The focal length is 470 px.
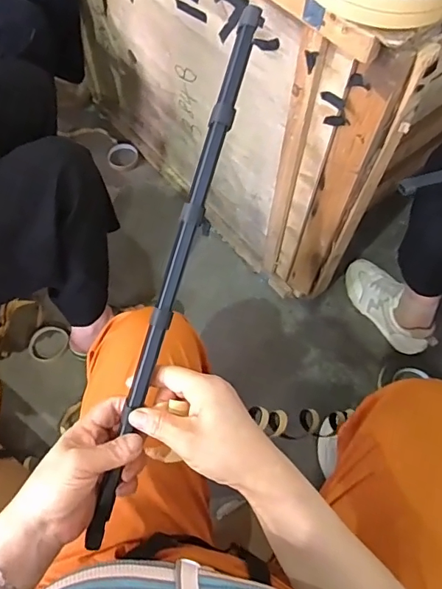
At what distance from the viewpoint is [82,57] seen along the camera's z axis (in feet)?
3.77

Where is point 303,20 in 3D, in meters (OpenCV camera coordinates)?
(0.092, -0.310, 0.534)

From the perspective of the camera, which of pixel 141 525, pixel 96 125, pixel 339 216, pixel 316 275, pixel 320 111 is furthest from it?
pixel 96 125

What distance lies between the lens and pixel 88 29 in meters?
1.08

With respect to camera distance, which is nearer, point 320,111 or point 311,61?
point 311,61

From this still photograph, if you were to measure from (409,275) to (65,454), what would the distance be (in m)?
0.72

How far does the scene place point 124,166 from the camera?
1.20 metres

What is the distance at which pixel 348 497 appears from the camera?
1.656 feet

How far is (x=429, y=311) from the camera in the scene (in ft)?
3.02

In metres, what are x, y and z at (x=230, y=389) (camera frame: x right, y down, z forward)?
(0.007, 0.074, 0.370)

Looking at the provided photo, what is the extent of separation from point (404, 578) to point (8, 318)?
859mm

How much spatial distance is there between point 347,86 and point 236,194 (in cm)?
41.8

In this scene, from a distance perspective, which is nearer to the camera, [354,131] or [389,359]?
[354,131]

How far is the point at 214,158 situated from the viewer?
36.5 centimetres

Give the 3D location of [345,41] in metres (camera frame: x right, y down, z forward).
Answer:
(0.131, -0.270, 0.509)

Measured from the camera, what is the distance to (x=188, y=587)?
0.28 meters

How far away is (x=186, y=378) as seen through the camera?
372 mm

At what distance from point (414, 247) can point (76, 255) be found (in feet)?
1.91

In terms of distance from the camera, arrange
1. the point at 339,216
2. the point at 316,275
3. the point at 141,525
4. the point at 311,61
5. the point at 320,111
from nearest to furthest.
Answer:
the point at 141,525, the point at 311,61, the point at 320,111, the point at 339,216, the point at 316,275

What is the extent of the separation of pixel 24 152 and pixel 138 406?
1.329ft

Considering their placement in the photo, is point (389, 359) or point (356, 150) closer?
point (356, 150)

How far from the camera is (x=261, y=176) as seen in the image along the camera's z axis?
850 mm

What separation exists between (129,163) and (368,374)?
0.77 metres
